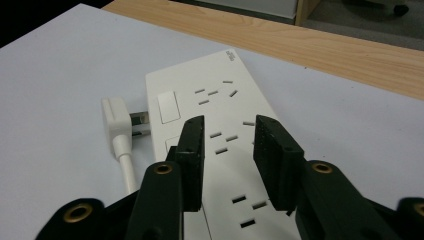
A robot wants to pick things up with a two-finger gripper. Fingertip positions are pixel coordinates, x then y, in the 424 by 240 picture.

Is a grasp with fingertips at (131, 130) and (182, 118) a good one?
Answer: No

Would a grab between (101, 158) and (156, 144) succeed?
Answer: Yes

